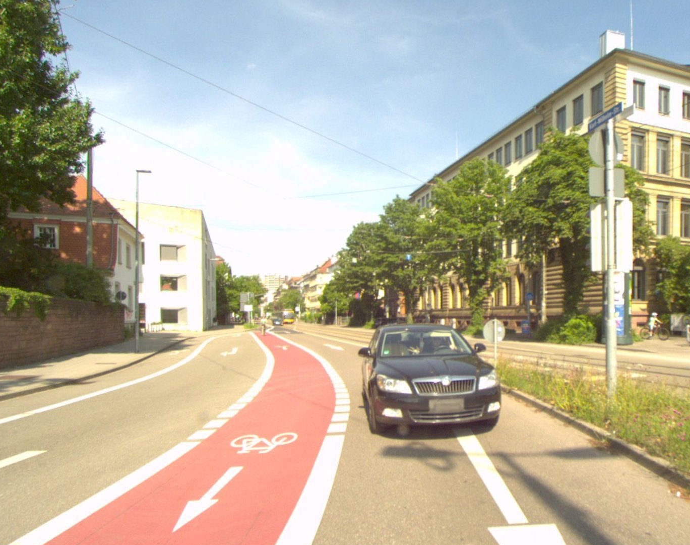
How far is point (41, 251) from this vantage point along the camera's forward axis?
23.5 metres

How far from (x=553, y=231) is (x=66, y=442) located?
2454 centimetres

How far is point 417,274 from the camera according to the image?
169ft

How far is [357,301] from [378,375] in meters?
73.3

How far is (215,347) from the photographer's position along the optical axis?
28321 millimetres

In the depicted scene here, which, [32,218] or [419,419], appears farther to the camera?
[32,218]

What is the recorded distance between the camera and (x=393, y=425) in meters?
5.24

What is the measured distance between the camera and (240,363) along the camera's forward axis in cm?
1852

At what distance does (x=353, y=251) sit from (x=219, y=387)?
5530cm

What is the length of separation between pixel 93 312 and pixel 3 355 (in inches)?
365

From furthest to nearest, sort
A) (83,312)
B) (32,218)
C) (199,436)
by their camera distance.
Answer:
(32,218) → (83,312) → (199,436)

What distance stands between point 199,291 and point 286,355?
36.5m

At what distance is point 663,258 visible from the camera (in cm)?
2812

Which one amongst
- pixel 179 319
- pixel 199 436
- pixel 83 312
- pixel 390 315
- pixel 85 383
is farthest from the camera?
pixel 390 315

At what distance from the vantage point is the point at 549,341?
2600cm

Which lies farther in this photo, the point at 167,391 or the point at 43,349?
the point at 43,349

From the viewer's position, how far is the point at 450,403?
525cm

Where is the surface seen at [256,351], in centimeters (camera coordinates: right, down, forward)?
(-413, 402, 2361)

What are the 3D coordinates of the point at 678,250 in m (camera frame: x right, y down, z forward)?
(21.96, -1.57, 27.17)

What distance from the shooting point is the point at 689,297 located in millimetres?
26242

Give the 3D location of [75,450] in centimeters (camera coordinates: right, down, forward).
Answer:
(-357, 246, 675)

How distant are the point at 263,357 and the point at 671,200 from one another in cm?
3046

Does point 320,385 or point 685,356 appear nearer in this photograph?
point 320,385
